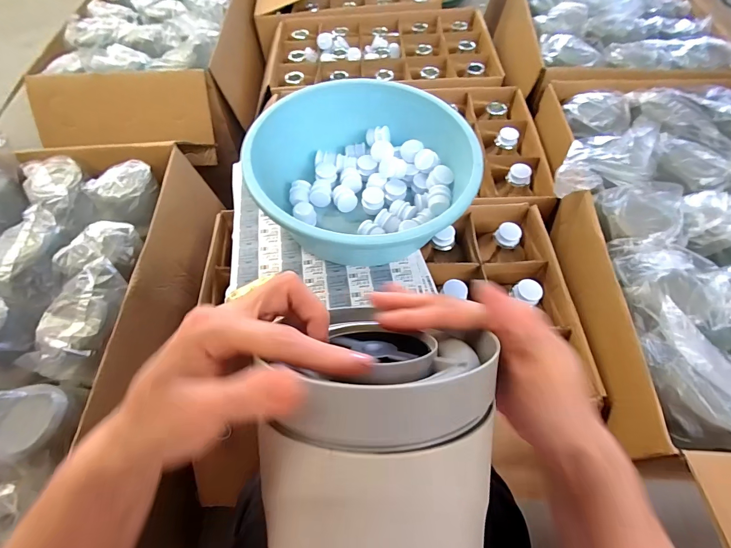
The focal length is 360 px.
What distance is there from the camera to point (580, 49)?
32.40 inches

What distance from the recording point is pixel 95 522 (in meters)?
0.185

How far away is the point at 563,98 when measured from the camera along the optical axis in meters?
0.774

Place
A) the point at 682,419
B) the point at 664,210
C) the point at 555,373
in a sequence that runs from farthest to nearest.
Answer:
the point at 664,210 > the point at 682,419 > the point at 555,373

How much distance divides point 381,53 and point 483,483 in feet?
3.525

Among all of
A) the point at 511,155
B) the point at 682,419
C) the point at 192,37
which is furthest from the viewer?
the point at 192,37

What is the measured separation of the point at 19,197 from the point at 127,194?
0.245 metres

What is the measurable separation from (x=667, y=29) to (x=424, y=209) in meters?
0.802

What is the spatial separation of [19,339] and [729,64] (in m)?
1.409

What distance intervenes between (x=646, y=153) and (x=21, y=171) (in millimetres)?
1140

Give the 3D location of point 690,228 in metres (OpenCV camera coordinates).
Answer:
(0.526, -0.073, 0.587)

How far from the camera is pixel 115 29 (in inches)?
38.82

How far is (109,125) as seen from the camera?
3.030 feet

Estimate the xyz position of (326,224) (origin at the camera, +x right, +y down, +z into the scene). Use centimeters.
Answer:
(-7.0, -9.0, 66.1)

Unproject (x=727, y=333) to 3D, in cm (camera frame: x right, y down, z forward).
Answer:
(50.4, 8.4, 50.7)

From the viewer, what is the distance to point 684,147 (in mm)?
657

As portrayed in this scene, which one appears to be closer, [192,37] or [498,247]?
[498,247]

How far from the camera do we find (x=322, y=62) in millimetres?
984

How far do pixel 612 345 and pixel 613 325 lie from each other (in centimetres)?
2.9

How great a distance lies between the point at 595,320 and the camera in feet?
1.795

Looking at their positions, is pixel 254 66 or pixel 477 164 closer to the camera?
pixel 477 164

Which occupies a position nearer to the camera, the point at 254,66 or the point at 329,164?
the point at 329,164

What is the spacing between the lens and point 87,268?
54.8 centimetres
